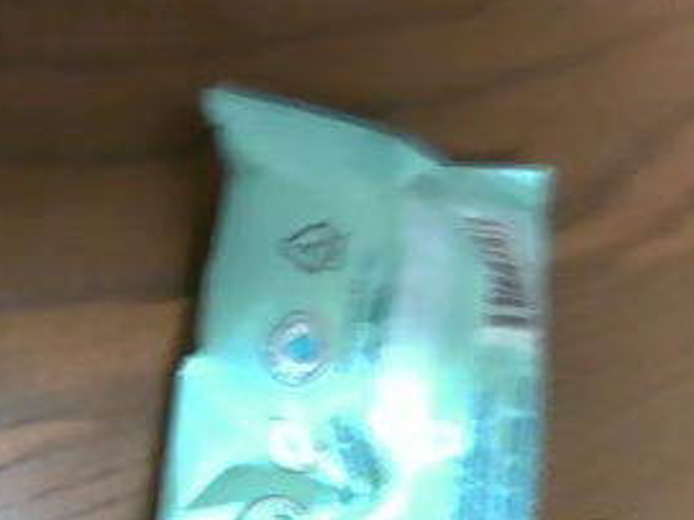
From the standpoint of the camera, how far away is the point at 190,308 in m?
0.157

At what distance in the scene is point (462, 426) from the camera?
158 millimetres

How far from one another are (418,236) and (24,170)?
0.234 feet

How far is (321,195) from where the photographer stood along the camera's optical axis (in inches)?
5.96

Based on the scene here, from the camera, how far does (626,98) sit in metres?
0.217

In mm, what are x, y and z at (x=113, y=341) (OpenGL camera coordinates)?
(-43, -15, -149)

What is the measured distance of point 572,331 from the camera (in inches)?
8.36

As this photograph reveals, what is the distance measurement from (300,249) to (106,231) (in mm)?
35

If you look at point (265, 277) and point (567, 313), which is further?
point (567, 313)

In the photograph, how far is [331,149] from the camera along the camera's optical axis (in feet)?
0.508

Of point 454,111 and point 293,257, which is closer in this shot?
point 293,257

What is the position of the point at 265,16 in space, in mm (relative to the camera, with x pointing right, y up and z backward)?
(-16, 47, -161)

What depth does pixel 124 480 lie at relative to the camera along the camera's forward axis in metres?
0.152

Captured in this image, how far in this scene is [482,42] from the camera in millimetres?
190

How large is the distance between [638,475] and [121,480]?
0.147 m

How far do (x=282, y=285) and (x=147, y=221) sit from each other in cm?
2.8

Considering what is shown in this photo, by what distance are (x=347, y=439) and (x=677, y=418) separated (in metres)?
0.131

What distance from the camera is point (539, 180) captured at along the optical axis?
18.4cm

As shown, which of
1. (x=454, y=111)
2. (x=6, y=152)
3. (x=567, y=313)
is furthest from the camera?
(x=567, y=313)

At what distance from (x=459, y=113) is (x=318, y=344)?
7.0 centimetres

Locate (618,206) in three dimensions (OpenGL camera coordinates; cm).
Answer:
(7.0, 1.4, -21.8)

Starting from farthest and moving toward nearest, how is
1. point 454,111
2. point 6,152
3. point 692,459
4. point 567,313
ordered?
point 692,459 → point 567,313 → point 454,111 → point 6,152

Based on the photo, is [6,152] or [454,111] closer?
[6,152]
